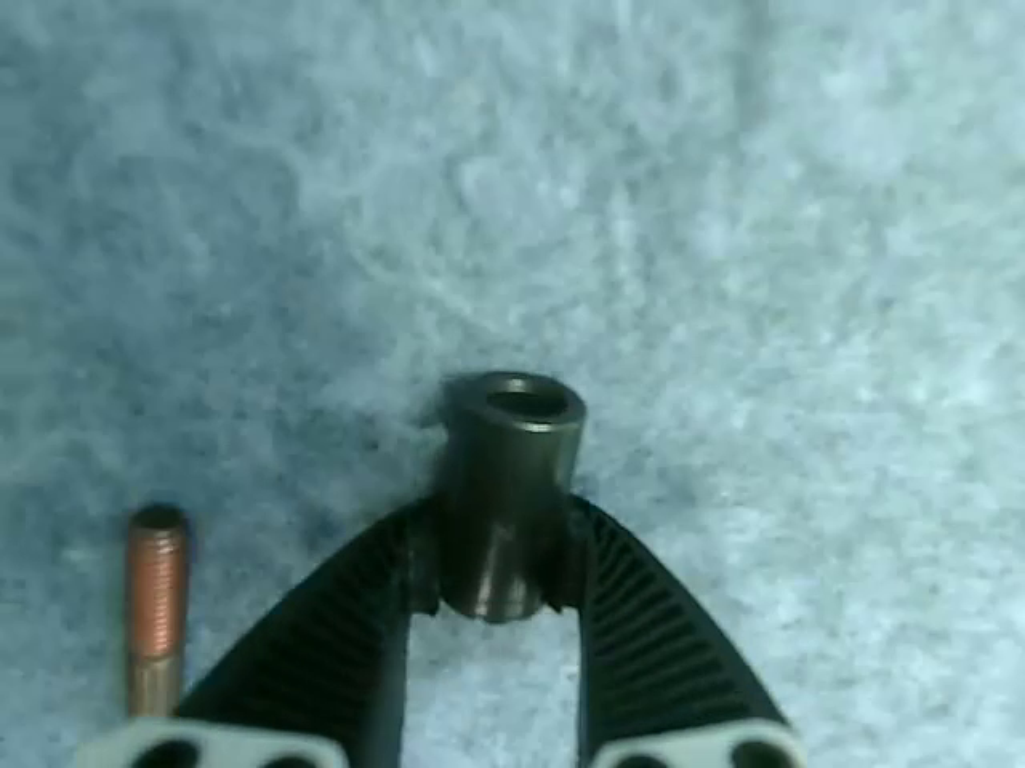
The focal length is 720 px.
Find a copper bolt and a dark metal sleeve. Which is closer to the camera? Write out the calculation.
Copper bolt: pixel (154, 597), depth: about 12.6 cm
Dark metal sleeve: pixel (513, 456), depth: about 9.9 cm
Compare the depths: 9.9 < 12.6
Answer: dark metal sleeve
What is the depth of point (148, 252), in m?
0.10
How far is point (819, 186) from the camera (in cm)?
9.4
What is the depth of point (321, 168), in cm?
9.7
